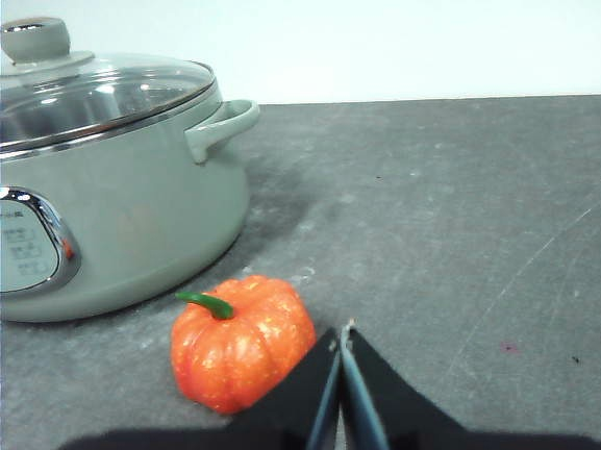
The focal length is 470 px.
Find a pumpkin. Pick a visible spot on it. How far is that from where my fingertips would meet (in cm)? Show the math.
Where the fingertips would meet: pixel (341, 339), depth ≈ 13.4 cm
Pumpkin: pixel (242, 340), depth ≈ 24.6 cm
Forward = object depth - fingertip depth = 24.6 - 13.4 = 11.2 cm
Right of the fingertips ≈ -5.2 cm
Down from the fingertips ≈ 2.2 cm
Distance = √(forward² + right² + down²) = √(11.2² + (-5.2)² + 2.2²) = 12.5 cm
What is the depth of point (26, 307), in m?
0.313
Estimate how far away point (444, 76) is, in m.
0.728
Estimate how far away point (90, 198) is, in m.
0.291
